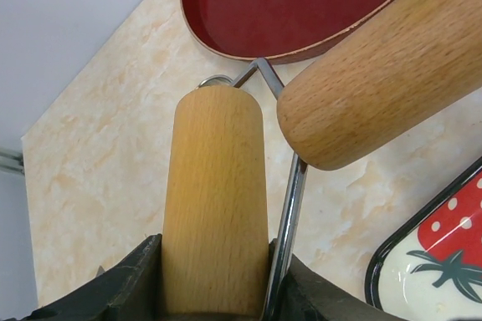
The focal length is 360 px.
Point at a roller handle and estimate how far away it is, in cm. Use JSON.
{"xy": [434, 46], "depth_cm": 7.4}
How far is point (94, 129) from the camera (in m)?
0.518
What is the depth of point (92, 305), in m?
0.079
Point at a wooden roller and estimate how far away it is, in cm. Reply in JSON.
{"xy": [215, 229], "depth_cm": 11.6}
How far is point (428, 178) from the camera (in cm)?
25.3
